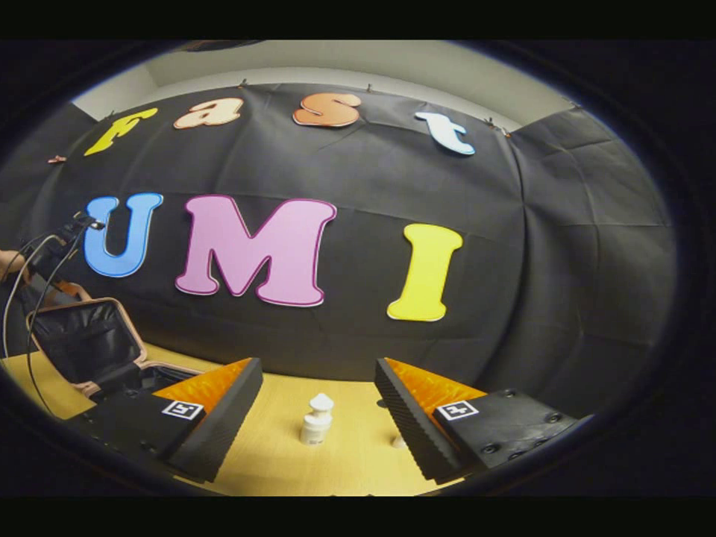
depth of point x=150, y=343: 0.45 meters
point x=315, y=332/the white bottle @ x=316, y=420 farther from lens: Point x=315, y=332
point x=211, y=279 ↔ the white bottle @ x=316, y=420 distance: 0.41 meters
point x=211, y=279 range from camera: 0.44 meters
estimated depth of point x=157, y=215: 0.39 meters
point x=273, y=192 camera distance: 0.45 meters
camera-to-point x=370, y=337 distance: 0.54 meters
